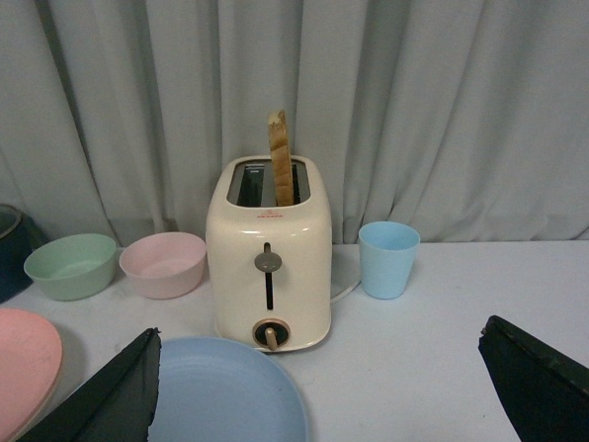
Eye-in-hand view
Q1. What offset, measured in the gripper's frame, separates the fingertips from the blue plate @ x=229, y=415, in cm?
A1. left by 5.0, then down by 25.9, then forward by 16.3

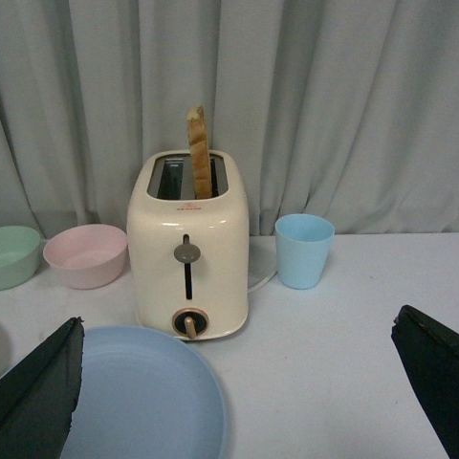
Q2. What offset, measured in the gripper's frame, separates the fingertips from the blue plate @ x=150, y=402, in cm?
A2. left by 5.0, then down by 25.8, then forward by 16.3

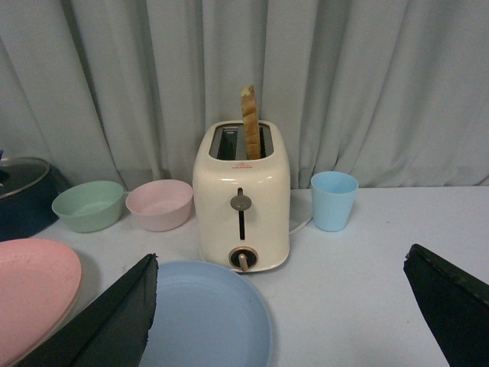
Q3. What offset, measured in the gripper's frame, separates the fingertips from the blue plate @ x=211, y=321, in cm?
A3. left by 5.0, then down by 25.8, then forward by 16.3

